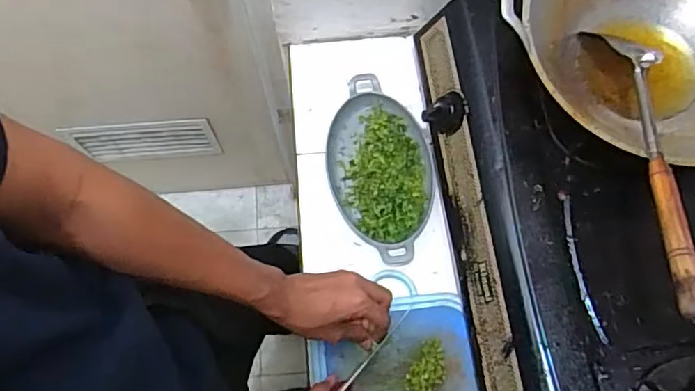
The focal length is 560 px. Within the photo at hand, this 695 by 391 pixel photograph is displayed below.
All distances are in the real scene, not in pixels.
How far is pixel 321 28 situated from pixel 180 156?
2.221ft

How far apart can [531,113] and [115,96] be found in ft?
2.59

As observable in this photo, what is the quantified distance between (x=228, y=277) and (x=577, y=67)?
0.44m

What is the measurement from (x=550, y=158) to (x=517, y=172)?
40mm

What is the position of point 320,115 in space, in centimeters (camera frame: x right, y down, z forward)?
(-4.3, -12.8, 88.1)

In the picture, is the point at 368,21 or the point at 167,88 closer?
the point at 368,21

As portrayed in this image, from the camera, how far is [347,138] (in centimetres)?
75.2

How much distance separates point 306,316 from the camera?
56.1 cm

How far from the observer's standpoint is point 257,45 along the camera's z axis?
92.4cm

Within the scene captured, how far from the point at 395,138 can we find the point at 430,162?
2.19 inches

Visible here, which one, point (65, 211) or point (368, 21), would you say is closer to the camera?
point (65, 211)

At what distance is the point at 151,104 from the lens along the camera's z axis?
1098 mm

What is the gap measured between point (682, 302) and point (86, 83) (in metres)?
0.98

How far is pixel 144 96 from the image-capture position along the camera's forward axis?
3.503 feet

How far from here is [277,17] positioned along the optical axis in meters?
0.74

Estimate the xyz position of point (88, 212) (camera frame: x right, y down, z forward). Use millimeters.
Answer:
(-175, 12, 375)

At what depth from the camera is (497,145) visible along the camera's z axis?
0.63 meters

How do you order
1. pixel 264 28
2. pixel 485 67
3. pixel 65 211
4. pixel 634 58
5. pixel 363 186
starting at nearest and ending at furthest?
pixel 65 211 < pixel 634 58 < pixel 485 67 < pixel 363 186 < pixel 264 28

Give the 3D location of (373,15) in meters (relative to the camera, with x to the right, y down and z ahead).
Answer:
(0.036, -0.246, 0.758)

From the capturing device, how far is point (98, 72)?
98.3 cm

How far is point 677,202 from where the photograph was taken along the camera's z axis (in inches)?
18.45

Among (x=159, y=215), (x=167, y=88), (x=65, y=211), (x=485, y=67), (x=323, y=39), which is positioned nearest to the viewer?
(x=65, y=211)

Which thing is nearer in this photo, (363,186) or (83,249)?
(83,249)
